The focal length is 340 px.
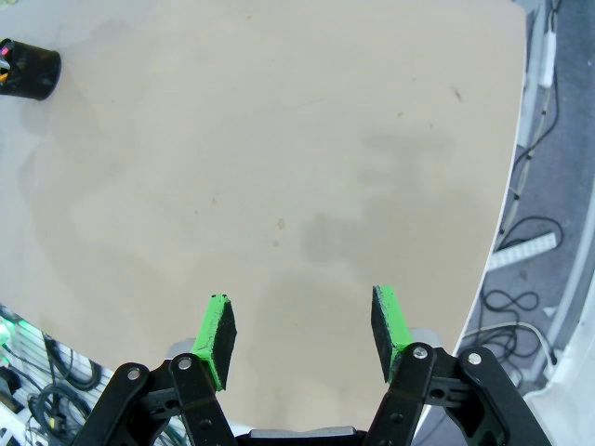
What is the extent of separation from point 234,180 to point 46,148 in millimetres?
315

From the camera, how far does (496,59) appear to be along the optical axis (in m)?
0.279

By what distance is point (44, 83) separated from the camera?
345 mm

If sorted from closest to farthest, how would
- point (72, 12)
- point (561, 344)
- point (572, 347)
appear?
point (72, 12)
point (572, 347)
point (561, 344)

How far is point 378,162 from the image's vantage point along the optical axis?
322 millimetres

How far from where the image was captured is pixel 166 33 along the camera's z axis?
33.3cm

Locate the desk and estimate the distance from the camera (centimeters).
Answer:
(280, 167), 33.9 centimeters

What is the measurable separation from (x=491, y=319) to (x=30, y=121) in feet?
5.163

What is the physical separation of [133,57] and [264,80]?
18.0cm

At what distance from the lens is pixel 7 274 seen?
1.481ft

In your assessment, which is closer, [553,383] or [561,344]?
[553,383]

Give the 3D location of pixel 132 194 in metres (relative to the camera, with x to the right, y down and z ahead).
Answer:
(-0.200, -0.045, 0.373)

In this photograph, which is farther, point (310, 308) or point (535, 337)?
point (535, 337)

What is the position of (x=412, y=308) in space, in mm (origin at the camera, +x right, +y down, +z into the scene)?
(122, 82, 341)

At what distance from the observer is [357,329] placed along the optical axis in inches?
13.96

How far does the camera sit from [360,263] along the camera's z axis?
0.342 meters

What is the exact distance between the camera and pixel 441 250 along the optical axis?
1.069 ft

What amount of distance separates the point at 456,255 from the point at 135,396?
323 millimetres
